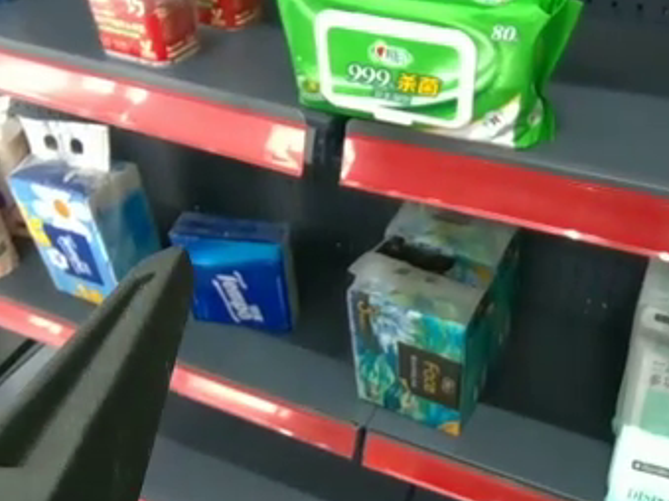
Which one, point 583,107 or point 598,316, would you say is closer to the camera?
point 583,107

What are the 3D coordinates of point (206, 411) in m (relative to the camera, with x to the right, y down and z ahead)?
(-0.233, 0.298, 1.206)

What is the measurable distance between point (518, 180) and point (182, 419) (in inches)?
36.15

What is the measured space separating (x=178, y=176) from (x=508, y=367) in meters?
0.579

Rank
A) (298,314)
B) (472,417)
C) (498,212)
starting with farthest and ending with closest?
(298,314), (472,417), (498,212)

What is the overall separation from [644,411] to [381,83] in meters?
0.449

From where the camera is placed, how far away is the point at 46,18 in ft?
2.240

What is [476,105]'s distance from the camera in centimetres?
45.1

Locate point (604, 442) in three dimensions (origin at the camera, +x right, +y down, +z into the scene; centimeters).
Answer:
(31.3, 22.3, 71.2)

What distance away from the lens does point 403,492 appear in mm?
1047

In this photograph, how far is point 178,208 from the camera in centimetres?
106.0

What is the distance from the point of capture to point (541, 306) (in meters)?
0.878

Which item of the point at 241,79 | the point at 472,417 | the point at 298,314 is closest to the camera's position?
the point at 241,79

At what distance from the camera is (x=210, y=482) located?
1.095m

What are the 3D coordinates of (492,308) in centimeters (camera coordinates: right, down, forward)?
(17.3, 6.4, 69.6)

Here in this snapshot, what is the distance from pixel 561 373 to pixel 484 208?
0.411 meters

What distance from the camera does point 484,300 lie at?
2.125 feet

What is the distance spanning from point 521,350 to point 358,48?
0.505m

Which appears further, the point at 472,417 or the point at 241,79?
the point at 472,417

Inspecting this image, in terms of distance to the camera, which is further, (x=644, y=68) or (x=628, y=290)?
(x=628, y=290)

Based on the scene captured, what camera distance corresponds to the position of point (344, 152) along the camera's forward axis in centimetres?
50.9

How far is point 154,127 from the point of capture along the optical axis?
22.80 inches

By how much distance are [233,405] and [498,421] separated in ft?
1.073
